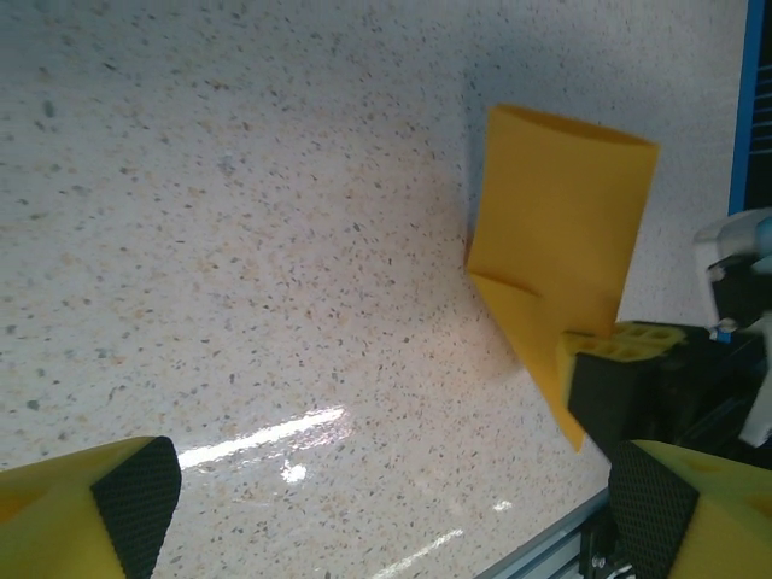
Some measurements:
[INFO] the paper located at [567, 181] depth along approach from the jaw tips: 0.175 meters
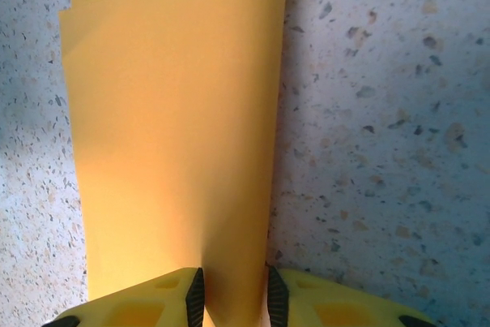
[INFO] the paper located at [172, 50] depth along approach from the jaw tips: 0.031 meters
